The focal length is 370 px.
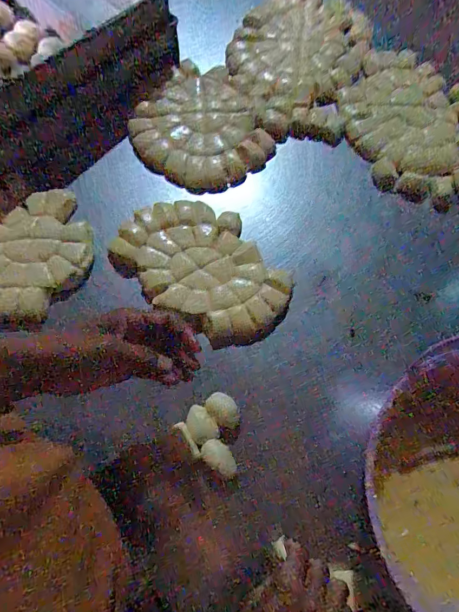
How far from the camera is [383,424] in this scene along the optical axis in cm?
44.4

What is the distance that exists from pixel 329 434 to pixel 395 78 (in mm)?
598

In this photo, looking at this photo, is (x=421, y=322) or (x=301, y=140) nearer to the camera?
(x=421, y=322)

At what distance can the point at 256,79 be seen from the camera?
620 mm

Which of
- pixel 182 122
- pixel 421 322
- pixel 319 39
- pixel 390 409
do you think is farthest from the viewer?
pixel 319 39

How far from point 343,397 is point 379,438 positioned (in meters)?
0.062

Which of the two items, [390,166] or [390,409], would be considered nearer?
[390,409]

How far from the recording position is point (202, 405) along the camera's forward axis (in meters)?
0.455

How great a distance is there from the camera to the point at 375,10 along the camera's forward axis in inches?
25.21

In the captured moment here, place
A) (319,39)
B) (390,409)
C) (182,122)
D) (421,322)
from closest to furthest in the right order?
(390,409) < (421,322) < (182,122) < (319,39)

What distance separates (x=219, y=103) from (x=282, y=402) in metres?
0.477

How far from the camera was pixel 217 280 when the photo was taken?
509mm

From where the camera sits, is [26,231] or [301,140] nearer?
[26,231]

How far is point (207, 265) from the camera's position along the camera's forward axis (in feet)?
1.687

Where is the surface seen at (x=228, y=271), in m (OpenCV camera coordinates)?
(-0.001, -0.046, 0.512)

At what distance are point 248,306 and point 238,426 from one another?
0.517 ft

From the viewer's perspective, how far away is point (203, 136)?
56.7cm

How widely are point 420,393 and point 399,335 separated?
0.082 m

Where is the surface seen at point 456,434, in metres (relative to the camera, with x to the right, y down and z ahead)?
(0.269, 0.153, 0.423)

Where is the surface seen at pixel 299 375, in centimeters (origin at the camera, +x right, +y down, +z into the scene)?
(9.2, 9.3, 48.0)

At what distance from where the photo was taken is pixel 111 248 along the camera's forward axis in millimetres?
523

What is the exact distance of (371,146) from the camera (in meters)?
0.604

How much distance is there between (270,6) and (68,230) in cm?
56.5
